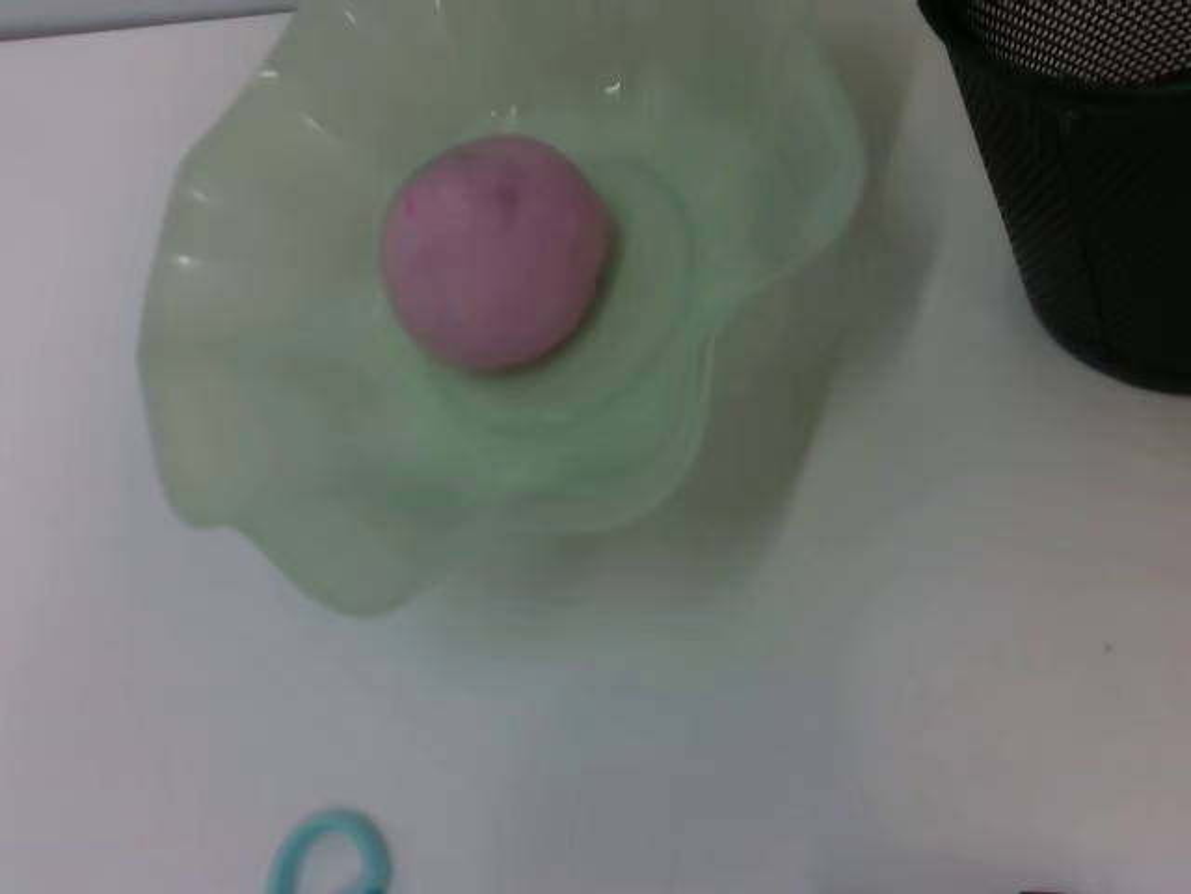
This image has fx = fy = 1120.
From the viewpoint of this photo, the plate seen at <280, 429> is 31.9 cm away.
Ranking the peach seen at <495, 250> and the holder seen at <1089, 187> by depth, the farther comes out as the peach.
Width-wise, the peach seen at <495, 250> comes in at 6.5 cm.
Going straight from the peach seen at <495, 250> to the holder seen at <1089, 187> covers 15.2 cm.
